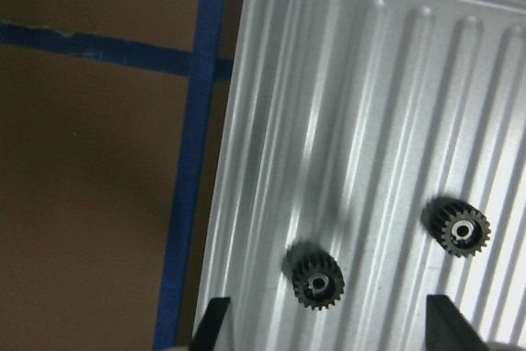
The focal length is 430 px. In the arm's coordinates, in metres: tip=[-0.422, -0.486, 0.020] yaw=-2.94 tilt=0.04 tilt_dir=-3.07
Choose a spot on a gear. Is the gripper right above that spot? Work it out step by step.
Gear: at (317, 277)
Where the gripper would land: (323, 294)
Error right in the image ≈ -0.002 m
Error up in the image ≈ 0.006 m
Image right, in the arm's axes = (cos(yaw), sin(yaw)) = (cos(-2.94), sin(-2.94)) = (-0.980, -0.200)
Image up, in the arm's axes = (-sin(yaw), cos(yaw)) = (0.200, -0.980)
Move = error right × image right + error up × image up = -0.002 × (-0.980, -0.200) + 0.006 × (0.200, -0.980) = (0.003, -0.005) m
New position = tip + move = (-0.422, -0.486) + (0.003, -0.005) = (-0.419, -0.491) m
Length of the move = √(0.003² + (-0.005)²) = 0.006 m
Lined up (within 0.02 m)? 0.006 < 0.02, so yes
